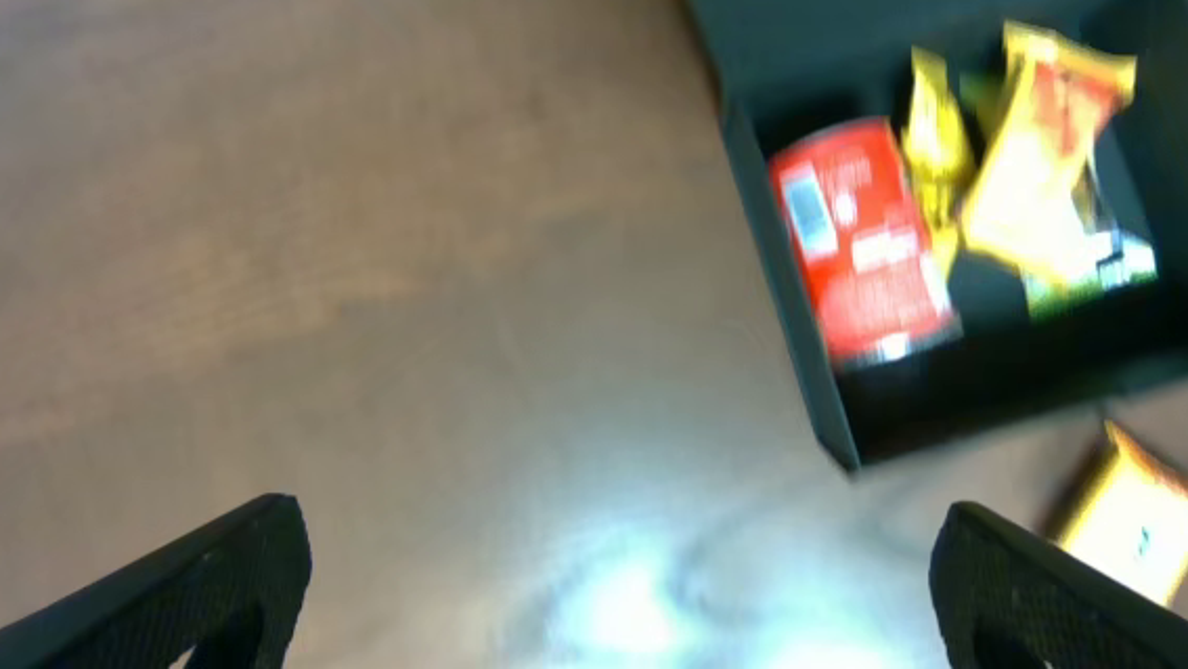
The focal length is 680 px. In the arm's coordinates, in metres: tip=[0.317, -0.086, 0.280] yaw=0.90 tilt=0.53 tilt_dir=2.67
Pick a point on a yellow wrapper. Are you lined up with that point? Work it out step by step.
Yellow wrapper: pixel (1067, 82)
Where the gripper would land: (672, 384)
Offset right in the picture ≈ 0.184 m
Offset up in the picture ≈ 0.146 m
Picture right, in the arm's axes = (cos(yaw), sin(yaw)) = (cos(0.90), sin(0.90)) = (0.622, 0.783)
Picture up, in the arm's axes = (-sin(yaw), cos(yaw)) = (-0.783, 0.622)
Move = offset right × picture right + offset up × picture up = 0.184 × (0.622, 0.783) + 0.146 × (-0.783, 0.622) = (0.000, 0.235) m
New position = tip + move = (0.317, -0.086) + (0.000, 0.235) = (0.317, 0.149) m
Length of the move = √(0.000² + 0.235²) = 0.235 m
Lined up (within 0.02 m)? 0.235 ≥ 0.02, so no
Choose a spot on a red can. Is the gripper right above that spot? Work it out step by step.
Red can: pixel (876, 292)
Where the gripper would land: (672, 384)
Offset right in the picture ≈ 0.092 m
Offset up in the picture ≈ 0.048 m
Picture right, in the arm's axes = (cos(yaw), sin(yaw)) = (cos(0.90), sin(0.90)) = (0.622, 0.783)
Picture up, in the arm's axes = (-sin(yaw), cos(yaw)) = (-0.783, 0.622)
Move = offset right × picture right + offset up × picture up = 0.092 × (0.622, 0.783) + 0.048 × (-0.783, 0.622) = (0.020, 0.102) m
New position = tip + move = (0.317, -0.086) + (0.020, 0.102) = (0.337, 0.016) m
Length of the move = √(0.020² + 0.102²) = 0.104 m
Lined up (within 0.02 m)? 0.104 ≥ 0.02, so no
